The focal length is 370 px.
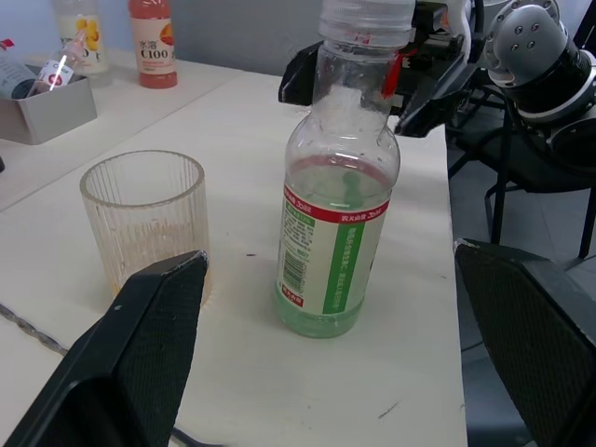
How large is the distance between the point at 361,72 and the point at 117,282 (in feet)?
0.599

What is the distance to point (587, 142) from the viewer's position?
29.7 cm

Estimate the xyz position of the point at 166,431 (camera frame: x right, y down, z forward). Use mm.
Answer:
(-24, 40, 69)

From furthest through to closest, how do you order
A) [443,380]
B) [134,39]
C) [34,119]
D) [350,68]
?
[134,39]
[34,119]
[443,380]
[350,68]

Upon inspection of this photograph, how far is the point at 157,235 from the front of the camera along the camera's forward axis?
203 mm

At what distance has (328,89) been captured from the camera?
0.175m

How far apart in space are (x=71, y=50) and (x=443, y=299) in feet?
1.691

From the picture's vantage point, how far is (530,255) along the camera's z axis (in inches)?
3.11

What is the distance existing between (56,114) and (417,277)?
447mm

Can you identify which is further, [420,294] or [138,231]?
[420,294]

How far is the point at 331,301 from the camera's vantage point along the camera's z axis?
225 millimetres

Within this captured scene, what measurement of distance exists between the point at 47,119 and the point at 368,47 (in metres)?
0.426

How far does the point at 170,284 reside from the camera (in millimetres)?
75

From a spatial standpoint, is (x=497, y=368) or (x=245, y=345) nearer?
(x=497, y=368)

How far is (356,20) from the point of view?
0.498ft

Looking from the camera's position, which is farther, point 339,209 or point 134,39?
point 134,39

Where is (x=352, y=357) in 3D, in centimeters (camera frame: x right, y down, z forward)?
(3.8, 8.5, 23.1)

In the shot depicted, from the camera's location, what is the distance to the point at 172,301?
0.248 feet

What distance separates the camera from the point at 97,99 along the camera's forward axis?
0.553 meters

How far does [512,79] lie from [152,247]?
0.299 m

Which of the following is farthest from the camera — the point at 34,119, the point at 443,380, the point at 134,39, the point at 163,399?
the point at 134,39

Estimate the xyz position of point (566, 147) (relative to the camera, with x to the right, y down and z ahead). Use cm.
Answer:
(23.5, -6.5, 30.8)

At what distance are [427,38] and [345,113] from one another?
7.4 cm
